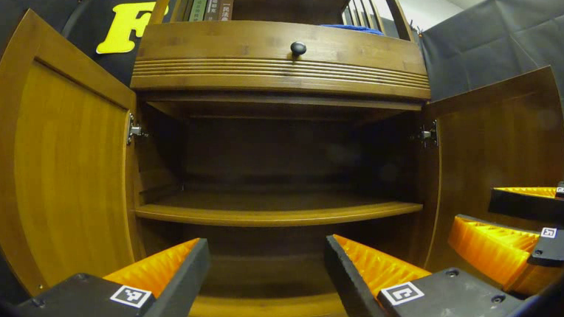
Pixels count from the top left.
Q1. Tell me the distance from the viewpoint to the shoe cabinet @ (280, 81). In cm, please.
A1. roughly 35.5 centimeters

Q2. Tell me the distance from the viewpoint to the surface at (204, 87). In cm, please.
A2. roughly 34.1 centimeters

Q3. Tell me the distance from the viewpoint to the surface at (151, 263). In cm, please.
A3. roughly 10.5 centimeters

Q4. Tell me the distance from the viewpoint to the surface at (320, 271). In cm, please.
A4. roughly 64.0 centimeters

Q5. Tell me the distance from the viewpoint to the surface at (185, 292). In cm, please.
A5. roughly 10.0 centimeters

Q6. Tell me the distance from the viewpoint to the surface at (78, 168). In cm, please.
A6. roughly 17.9 centimeters

